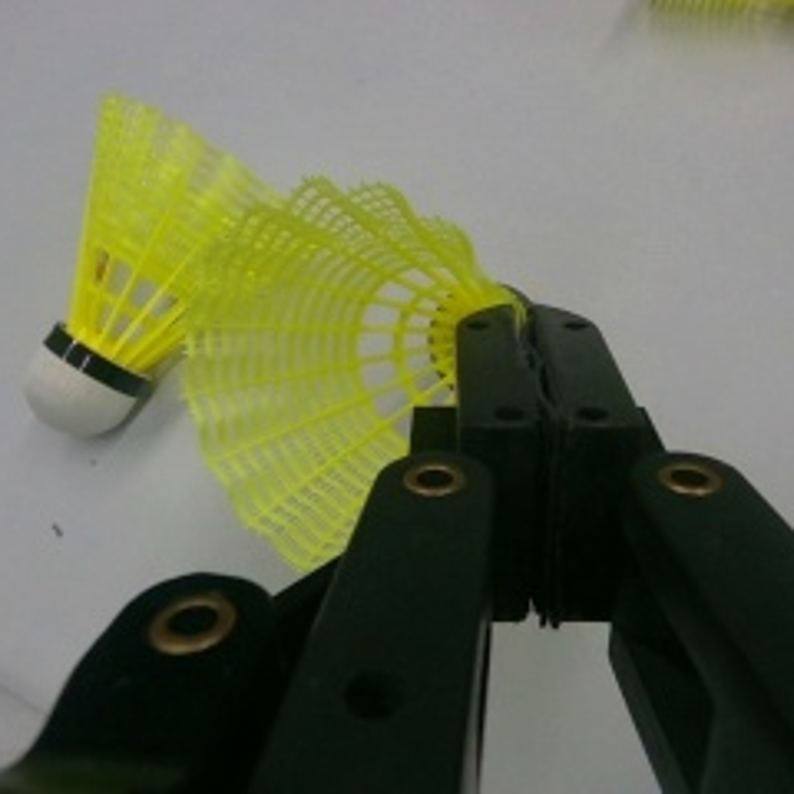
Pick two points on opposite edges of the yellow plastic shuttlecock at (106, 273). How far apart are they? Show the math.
Real span: about 7.6 cm
Endpoints: (27, 388), (200, 138)
Span in pixels = sqrt((200 - 27)^2 + (388 - 138)^2) = 304 px
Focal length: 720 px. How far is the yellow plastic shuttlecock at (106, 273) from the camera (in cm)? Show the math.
Depth = focal length * real span / span in pixels = 720 * 7.6 / 304 = 18.0 cm
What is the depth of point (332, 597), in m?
0.06
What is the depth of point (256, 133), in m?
0.25
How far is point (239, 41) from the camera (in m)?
0.28
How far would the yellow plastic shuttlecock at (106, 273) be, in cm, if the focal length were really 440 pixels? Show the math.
Depth = focal length * real span / span in pixels = 440 * 7.6 / 304 = 11.0 cm
